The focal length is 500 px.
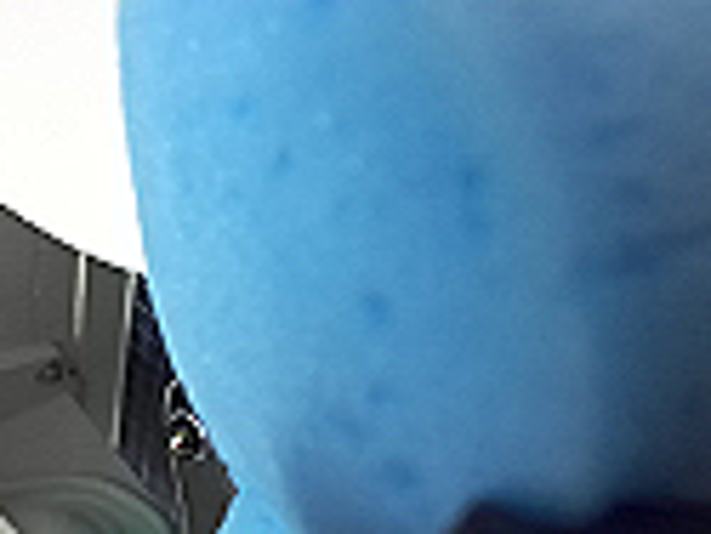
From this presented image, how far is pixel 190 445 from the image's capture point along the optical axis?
0.490 m

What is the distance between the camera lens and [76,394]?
3.176 feet

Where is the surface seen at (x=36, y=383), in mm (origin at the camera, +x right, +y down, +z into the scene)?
(-582, 213, 871)

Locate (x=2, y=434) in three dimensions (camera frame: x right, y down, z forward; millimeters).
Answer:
(-625, 298, 839)

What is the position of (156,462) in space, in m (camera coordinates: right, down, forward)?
(-0.450, 0.444, 1.092)

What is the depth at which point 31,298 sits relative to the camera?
2.671 ft

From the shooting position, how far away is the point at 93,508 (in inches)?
28.96

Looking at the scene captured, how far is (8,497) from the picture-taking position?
0.720m

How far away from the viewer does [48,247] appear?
0.799 meters

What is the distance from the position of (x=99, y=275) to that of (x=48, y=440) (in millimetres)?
313

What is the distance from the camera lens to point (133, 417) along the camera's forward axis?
109.5 centimetres

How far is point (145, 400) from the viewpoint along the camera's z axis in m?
1.053

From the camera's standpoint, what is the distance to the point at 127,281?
957mm
